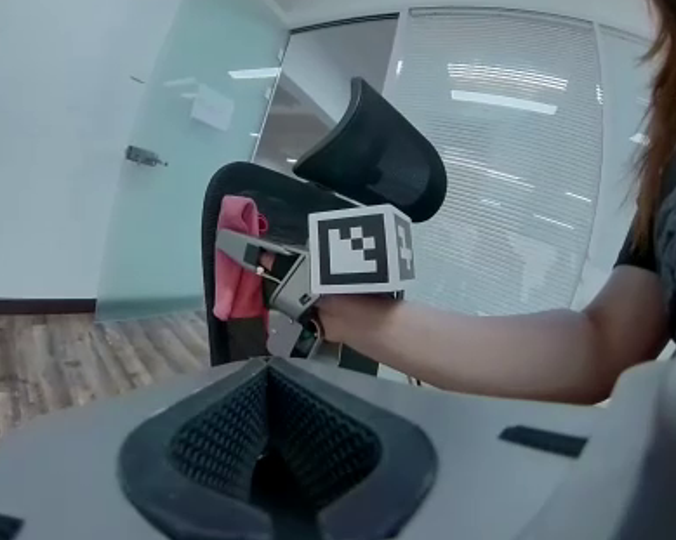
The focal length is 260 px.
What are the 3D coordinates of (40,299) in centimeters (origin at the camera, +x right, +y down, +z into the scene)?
(-150.3, 24.4, 82.7)

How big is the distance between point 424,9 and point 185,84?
1507 mm

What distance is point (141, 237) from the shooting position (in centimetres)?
120.0

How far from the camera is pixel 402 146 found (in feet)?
1.46

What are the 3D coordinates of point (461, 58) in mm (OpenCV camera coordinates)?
(725, -1055, 1117)

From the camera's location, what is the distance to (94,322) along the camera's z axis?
42.96 inches

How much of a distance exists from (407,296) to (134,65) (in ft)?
5.94

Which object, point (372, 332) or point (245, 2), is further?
point (245, 2)

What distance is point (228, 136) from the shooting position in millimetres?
1441

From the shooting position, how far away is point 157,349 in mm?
1203

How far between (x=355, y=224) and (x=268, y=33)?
2.05 meters

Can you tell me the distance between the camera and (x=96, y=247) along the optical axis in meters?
1.02

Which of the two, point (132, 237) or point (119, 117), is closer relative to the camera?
point (119, 117)

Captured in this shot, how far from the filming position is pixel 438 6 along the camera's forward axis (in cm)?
108.8

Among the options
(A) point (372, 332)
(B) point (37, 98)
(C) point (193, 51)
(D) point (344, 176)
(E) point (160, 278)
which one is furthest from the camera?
(E) point (160, 278)

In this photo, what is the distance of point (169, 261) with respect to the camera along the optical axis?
4.665ft

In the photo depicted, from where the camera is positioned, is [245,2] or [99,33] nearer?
[99,33]

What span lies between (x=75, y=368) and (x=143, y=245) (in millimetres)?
765

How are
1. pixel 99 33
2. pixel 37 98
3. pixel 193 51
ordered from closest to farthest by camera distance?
1. pixel 37 98
2. pixel 99 33
3. pixel 193 51

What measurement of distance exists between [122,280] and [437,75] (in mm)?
2101

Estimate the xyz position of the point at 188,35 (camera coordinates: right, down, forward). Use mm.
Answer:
(-756, -1305, 929)

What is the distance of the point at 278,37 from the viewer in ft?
4.74

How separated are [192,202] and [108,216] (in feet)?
1.70
